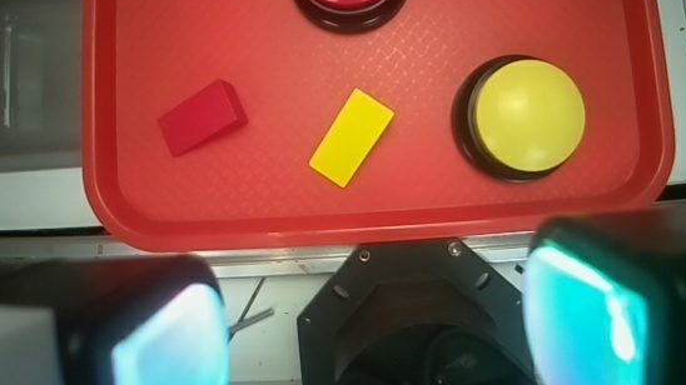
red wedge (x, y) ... <202, 116>
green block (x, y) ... no green block in this image
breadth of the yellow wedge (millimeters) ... 31
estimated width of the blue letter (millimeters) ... no blue letter in this image
